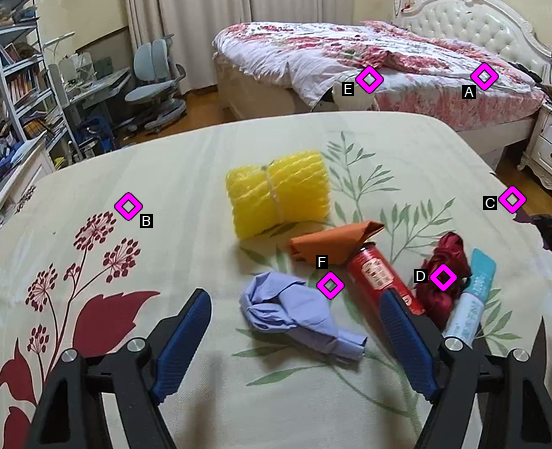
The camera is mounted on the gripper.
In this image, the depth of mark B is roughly 9.0 inches.
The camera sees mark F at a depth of 5.9 inches.
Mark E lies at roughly 17.8 inches from the camera.
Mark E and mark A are 30.0 inches apart.
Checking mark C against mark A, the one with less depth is mark C.
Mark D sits 4.7 inches from the camera.
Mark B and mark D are 10.6 inches apart.
